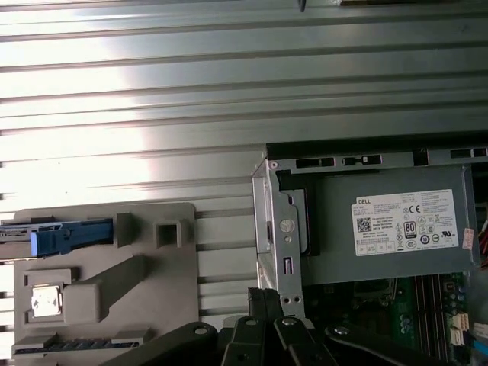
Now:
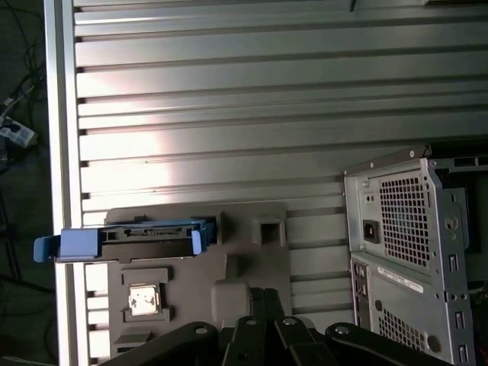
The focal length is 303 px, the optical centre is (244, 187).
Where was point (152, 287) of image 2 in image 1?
[55, 287]
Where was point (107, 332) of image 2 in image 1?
[12, 333]
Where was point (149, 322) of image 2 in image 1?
[50, 324]
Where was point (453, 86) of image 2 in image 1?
[368, 86]
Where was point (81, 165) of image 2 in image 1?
out of view
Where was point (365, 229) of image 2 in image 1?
[267, 231]
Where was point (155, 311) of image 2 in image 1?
[57, 312]
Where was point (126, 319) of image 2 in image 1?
[29, 320]
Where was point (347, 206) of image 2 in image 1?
[255, 207]
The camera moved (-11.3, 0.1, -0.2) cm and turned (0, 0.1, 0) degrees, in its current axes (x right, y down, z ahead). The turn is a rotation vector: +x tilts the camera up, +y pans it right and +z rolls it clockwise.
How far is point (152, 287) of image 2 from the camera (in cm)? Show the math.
In image 1: (55, 287)
Lens distortion: small
Without the rotation = (55, 287) rotated by (0, -0.1, 0) degrees = (54, 287)
Disparity in x = 54 − 152 = -98 px
Pixels from centre = 54 − 244 = -190 px
Depth = (focal length × move right − pixels from centre × move ahead) / disparity = (303 × (-11.3) − (-190) × (-0.2)) / (-98) = (-3423.9 − 38) / (-98) = -3461.9 / (-98) = 35.3 cm
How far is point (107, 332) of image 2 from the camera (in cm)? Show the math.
In image 1: (12, 333)
Lens distortion: small
Without the rotation = (12, 333) rotated by (0, -0.1, 0) degrees = (11, 333)
Disparity in x = 11 − 107 = -96 px
Pixels from centre = 11 − 244 = -233 px
Depth = (focal length × move right − pixels from centre × move ahead) / disparity = (303 × (-11.3) − (-233) × (-0.2)) / (-96) = (-3423.9 − 46.6) / (-96) = -3470.5 / (-96) = 36.2 cm
